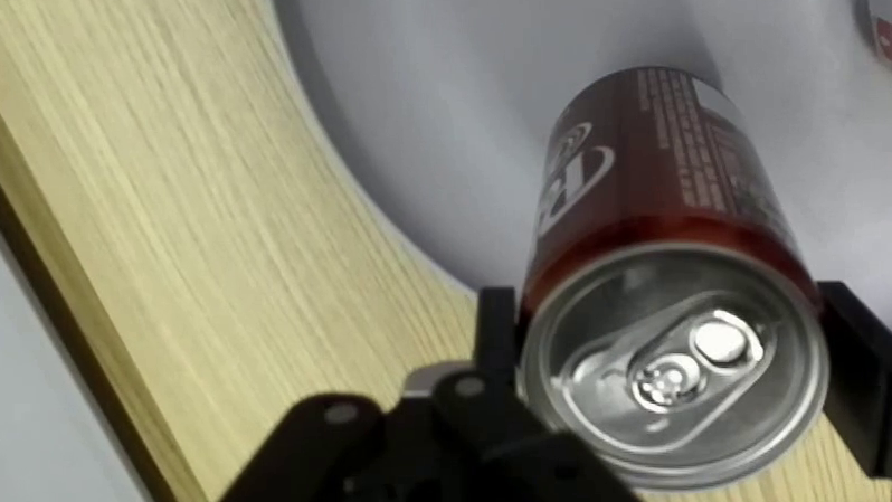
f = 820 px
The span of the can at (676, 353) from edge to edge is 5.0 cm.
